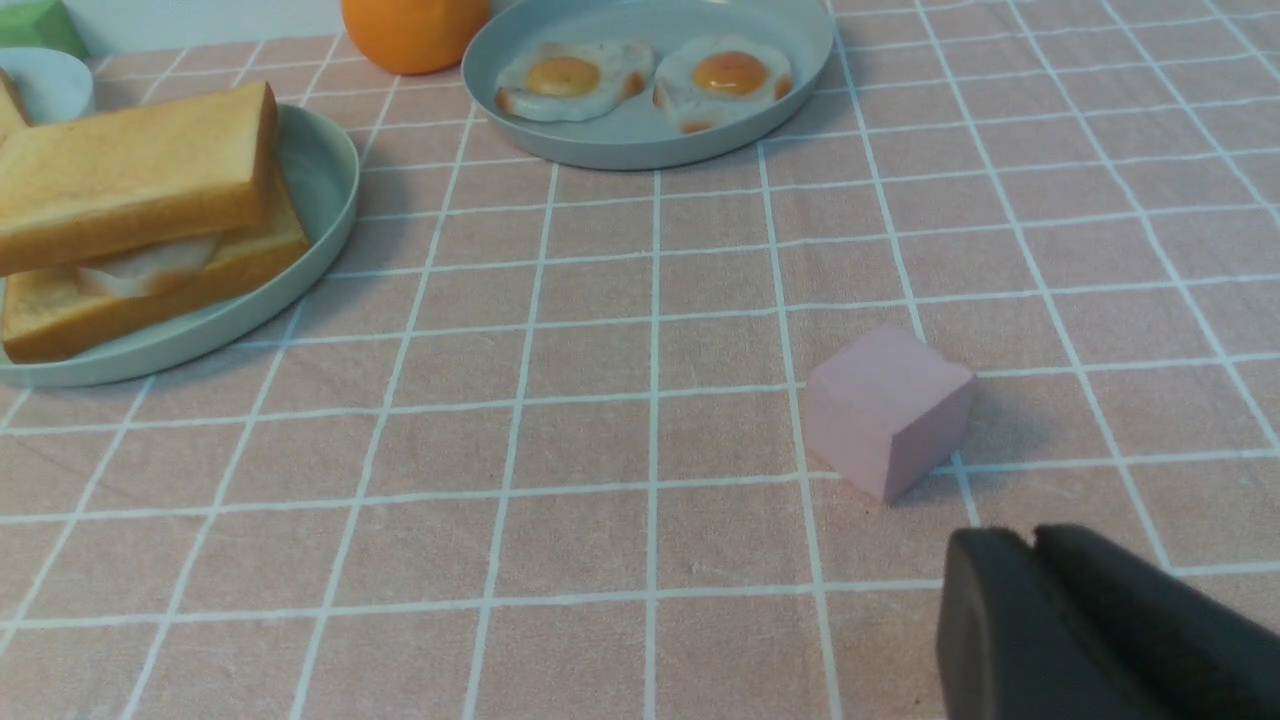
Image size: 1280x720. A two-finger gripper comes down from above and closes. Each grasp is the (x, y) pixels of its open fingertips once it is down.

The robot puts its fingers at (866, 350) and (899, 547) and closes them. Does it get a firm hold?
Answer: Yes

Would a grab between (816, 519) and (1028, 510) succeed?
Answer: No

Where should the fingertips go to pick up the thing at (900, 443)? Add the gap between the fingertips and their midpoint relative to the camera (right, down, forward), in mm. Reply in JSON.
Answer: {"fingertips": [[788, 460], [985, 448]], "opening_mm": 60, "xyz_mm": [70, 24, 279]}

